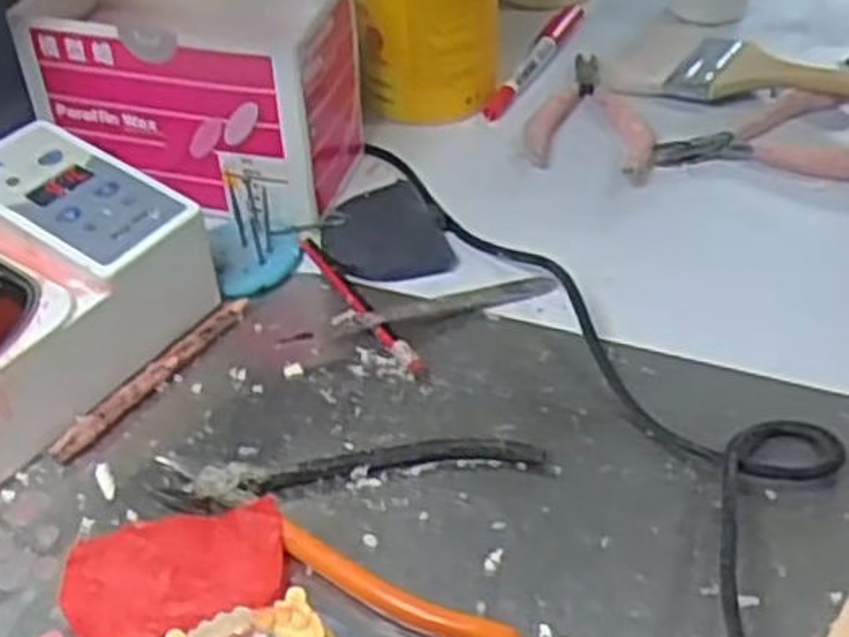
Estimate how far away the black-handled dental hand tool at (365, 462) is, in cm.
40.6
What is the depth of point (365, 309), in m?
0.480
